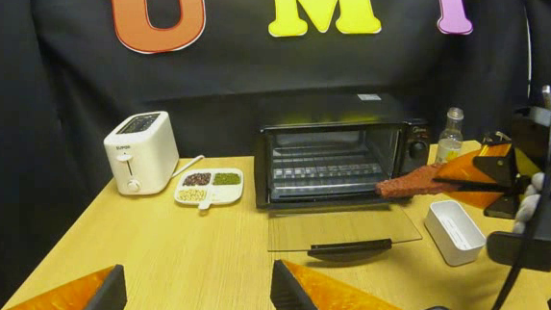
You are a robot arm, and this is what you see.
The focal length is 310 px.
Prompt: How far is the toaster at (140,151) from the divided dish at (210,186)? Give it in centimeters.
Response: 17.6 centimetres

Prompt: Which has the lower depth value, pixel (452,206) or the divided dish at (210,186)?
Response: Pixel (452,206)

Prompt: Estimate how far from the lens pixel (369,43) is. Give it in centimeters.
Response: 81.5 centimetres

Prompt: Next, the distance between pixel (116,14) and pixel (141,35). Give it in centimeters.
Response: 10.0 centimetres

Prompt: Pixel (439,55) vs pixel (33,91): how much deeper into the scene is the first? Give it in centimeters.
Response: 20.8 centimetres

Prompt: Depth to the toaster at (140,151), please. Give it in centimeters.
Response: 58.5 centimetres

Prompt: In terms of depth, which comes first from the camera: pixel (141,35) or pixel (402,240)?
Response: Pixel (402,240)

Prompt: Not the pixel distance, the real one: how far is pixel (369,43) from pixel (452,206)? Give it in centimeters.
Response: 55.3 centimetres

